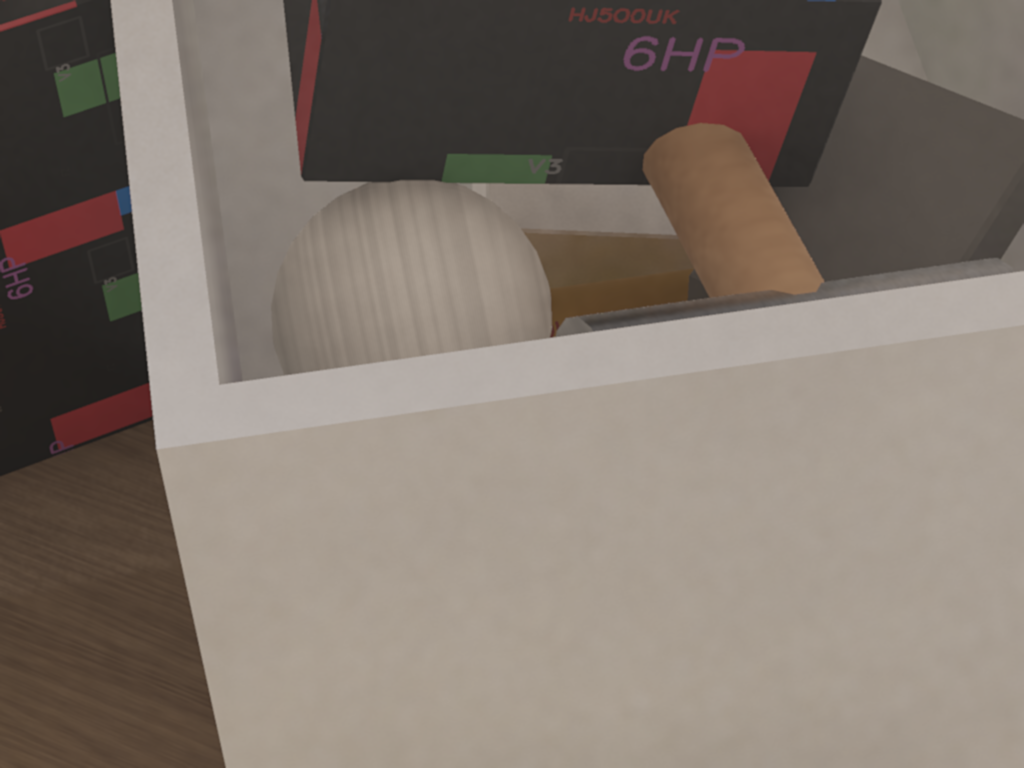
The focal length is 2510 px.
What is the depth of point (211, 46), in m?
0.838
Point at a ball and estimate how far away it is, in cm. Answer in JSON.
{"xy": [406, 279], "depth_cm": 56.7}
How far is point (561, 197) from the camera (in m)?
0.694
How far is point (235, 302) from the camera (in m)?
0.771
